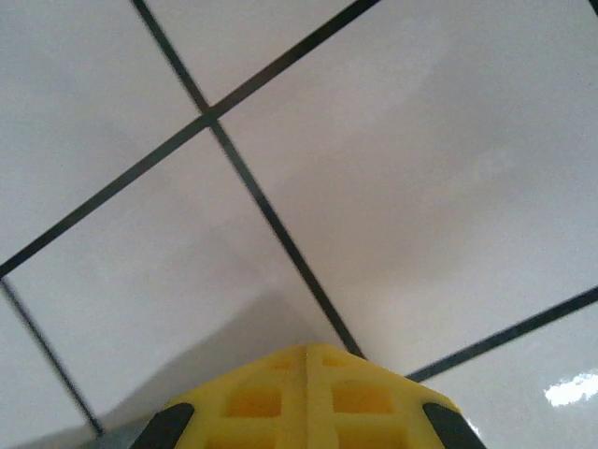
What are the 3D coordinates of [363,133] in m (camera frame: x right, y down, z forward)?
(0.018, -0.027, 0.105)

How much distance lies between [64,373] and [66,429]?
0.075 ft

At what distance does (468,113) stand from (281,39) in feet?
0.184

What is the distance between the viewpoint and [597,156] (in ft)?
0.313

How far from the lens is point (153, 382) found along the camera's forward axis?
0.422 feet

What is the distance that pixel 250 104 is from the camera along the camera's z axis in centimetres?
10.9

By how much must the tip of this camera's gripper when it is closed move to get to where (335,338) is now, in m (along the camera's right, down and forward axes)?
(0.010, 0.000, 0.022)

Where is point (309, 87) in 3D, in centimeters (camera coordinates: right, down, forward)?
(0.3, -4.0, 10.6)

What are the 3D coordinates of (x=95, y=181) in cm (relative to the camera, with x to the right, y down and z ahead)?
(-6.7, -1.6, 12.1)

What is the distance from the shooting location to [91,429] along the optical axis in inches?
5.36

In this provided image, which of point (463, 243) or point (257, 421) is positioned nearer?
point (257, 421)

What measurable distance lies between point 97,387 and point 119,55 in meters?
0.115

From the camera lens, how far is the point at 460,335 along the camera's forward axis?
4.26 inches

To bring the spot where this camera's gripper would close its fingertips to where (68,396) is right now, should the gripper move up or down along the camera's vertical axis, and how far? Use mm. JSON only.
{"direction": "down", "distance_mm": 28}

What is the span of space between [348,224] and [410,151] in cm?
2.7

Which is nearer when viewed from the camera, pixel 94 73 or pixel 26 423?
pixel 94 73

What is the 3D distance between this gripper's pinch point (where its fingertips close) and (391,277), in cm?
3.6

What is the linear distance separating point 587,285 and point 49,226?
0.553 ft

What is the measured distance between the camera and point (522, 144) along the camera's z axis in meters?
0.098

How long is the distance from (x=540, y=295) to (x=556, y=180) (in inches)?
1.26

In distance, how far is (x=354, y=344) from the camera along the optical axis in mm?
114

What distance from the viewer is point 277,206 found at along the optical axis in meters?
0.112

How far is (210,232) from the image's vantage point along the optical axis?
0.384ft

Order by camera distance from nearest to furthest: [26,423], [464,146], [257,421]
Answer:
[257,421]
[464,146]
[26,423]

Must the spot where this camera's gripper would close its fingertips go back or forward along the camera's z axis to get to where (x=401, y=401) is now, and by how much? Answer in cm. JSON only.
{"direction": "back", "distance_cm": 3.0}

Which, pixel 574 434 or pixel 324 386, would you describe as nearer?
pixel 324 386

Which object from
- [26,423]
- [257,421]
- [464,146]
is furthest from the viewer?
[26,423]
